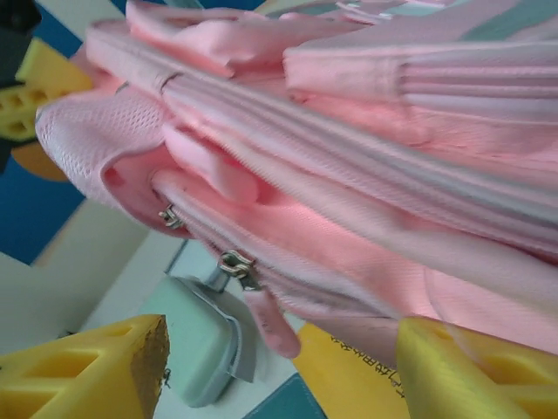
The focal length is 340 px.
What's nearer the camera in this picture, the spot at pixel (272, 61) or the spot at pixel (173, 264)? The closer one is the spot at pixel (272, 61).
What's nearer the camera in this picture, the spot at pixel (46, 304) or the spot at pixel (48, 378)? The closer one is the spot at pixel (48, 378).
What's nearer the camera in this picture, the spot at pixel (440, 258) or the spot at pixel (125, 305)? The closer one is the spot at pixel (440, 258).
